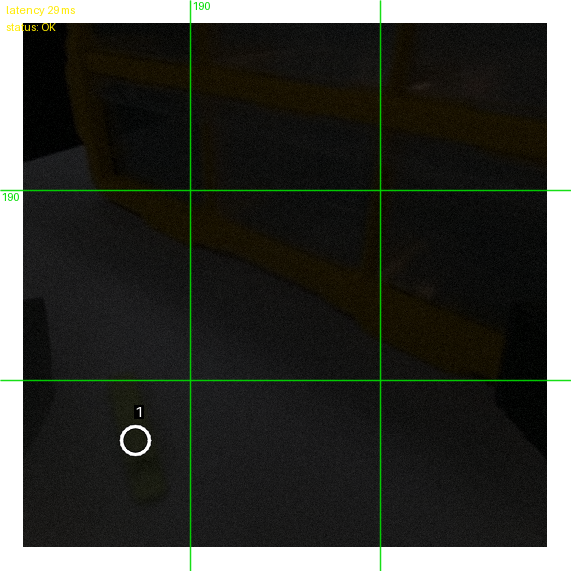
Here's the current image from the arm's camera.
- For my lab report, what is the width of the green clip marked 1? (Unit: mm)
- About 14 millimetres
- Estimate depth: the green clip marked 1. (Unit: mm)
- About 191 millimetres
